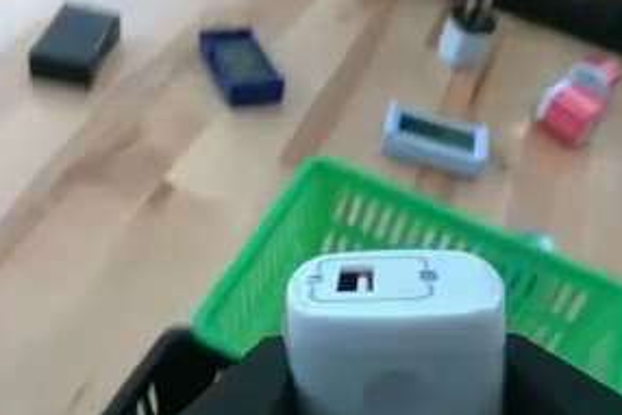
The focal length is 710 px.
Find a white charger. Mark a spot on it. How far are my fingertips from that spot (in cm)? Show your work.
Where the fingertips would meet: at (399, 364), depth ≈ 11.0 cm
White charger: at (392, 355), depth ≈ 8.3 cm
Forward = object depth - fingertip depth = 8.3 - 11.0 = -2.7 cm
Right of the fingertips ≈ -0.3 cm
Down from the fingertips ≈ -0.6 cm
Straight-line distance = sqrt(forward^2 + right^2 + down^2) = sqrt((-2.7)^2 + (-0.3)^2 + (-0.6)^2) = 2.8 cm
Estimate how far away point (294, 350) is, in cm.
8.7
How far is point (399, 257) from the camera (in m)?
0.101
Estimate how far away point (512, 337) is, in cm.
10.4
